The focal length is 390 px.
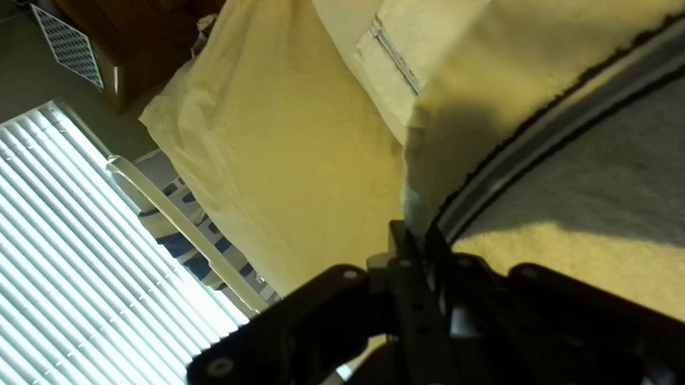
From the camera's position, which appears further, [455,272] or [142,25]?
[142,25]

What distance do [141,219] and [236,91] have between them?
726 millimetres

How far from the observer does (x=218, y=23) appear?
0.417 meters

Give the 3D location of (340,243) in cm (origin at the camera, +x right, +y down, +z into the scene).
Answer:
(-0.4, 5.4, 43.6)

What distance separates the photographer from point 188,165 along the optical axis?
0.566 metres

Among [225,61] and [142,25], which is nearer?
[225,61]

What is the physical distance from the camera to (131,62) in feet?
5.037

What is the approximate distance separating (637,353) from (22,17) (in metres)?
2.243

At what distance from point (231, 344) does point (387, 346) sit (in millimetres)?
36

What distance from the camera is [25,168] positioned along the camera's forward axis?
5.159 ft

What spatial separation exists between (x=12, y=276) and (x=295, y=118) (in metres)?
1.683

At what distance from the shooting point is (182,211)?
70.8cm

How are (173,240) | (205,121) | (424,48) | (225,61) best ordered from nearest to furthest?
(424,48) < (225,61) < (205,121) < (173,240)

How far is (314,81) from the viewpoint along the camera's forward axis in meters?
0.364

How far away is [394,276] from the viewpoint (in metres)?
0.120

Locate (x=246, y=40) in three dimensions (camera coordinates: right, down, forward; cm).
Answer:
(-9.9, -15.6, 39.6)

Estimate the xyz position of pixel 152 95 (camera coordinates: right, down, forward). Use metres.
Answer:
(-0.905, -0.471, 1.854)

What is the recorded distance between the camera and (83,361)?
1.570 meters

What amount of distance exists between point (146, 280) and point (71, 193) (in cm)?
47.6

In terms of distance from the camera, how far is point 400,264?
12.7cm

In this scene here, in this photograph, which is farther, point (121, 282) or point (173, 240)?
point (121, 282)

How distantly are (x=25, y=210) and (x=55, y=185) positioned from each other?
0.139 meters

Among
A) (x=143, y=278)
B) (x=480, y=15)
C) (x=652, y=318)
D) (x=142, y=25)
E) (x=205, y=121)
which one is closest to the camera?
(x=652, y=318)
